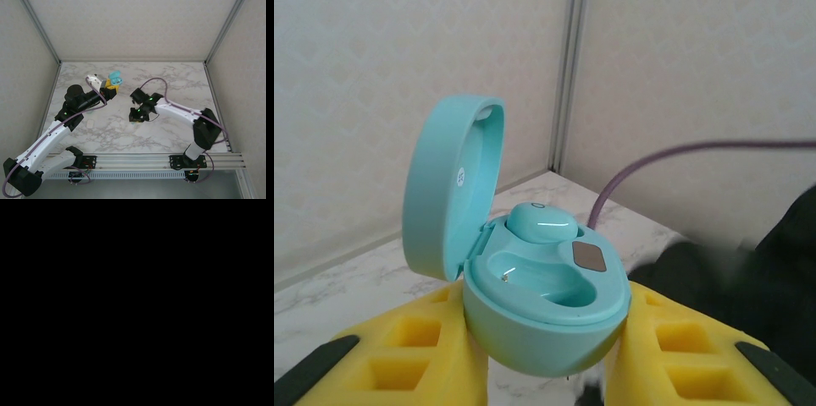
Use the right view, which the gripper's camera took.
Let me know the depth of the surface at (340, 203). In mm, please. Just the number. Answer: 552
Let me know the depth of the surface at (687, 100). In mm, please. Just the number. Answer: 697
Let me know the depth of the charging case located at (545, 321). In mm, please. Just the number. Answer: 61
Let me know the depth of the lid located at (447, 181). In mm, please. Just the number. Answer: 62
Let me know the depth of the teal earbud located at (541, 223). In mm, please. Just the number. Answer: 93
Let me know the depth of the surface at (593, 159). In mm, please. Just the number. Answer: 909
